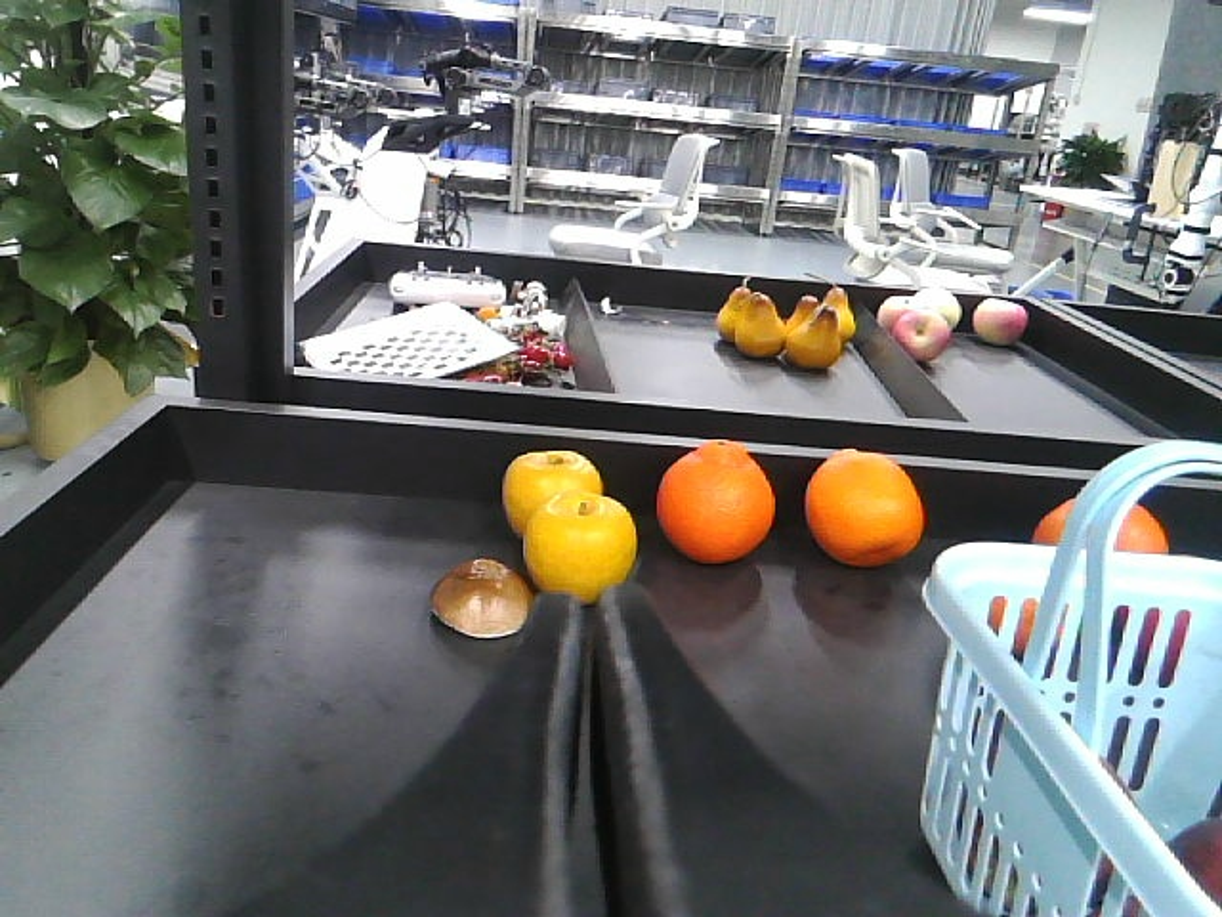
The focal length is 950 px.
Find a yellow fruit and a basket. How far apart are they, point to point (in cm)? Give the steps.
Yellow fruit: pixel (579, 543), depth ≈ 64.4 cm
Basket: pixel (1033, 830), depth ≈ 36.5 cm
Offset across the image ≈ 18.9 cm
Depth offset = 64.4 − 36.5 = 27.9 cm
Distance = √(offset across the image² + depth offset²) = √(18.9² + 27.9²) = 33.7 cm
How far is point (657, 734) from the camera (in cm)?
8.4
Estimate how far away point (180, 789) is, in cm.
46.0
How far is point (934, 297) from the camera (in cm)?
151.2
